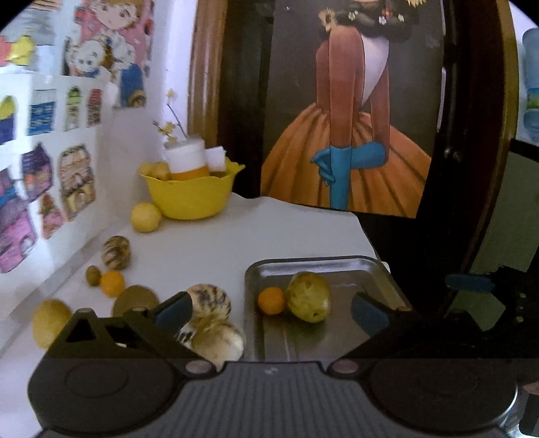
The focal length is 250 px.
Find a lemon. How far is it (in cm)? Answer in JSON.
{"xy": [147, 216], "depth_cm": 41.1}
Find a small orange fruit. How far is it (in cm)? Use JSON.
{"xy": [272, 300], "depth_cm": 27.8}
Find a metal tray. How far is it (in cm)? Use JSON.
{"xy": [281, 338], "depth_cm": 25.5}
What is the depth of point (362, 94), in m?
0.67
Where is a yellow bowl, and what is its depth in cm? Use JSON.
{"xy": [197, 198], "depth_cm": 44.0}
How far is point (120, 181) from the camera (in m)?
0.41
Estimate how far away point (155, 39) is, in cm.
38.6
